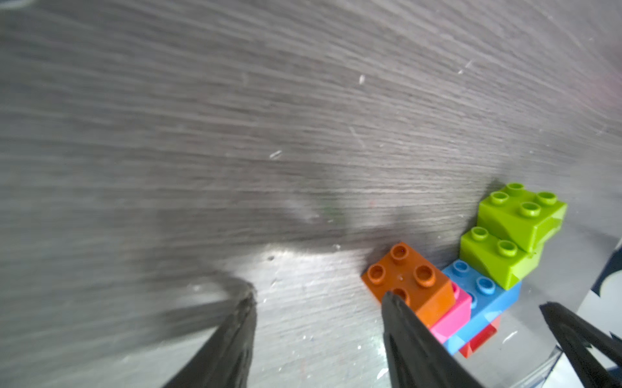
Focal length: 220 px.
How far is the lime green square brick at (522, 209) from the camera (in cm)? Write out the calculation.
Actual size ≈ 3.3 cm
Edges: (508, 239), (532, 192)
Apparent size = √((532 - 508)² + (239 - 192)²) = 53 px
Distance from the camera = focal length · actual size / apparent size = 220 · 3.3 / 53 = 13.7 cm
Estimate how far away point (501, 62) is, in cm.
10.8
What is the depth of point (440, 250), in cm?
14.2
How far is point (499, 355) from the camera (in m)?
0.282
